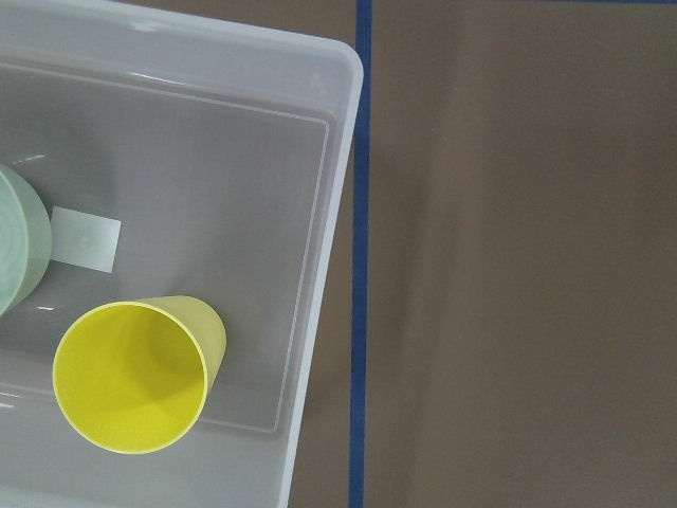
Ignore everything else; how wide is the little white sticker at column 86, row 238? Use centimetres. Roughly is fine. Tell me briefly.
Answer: 4 cm
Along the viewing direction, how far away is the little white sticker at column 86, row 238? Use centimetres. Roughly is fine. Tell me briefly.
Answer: 32 cm from the camera.
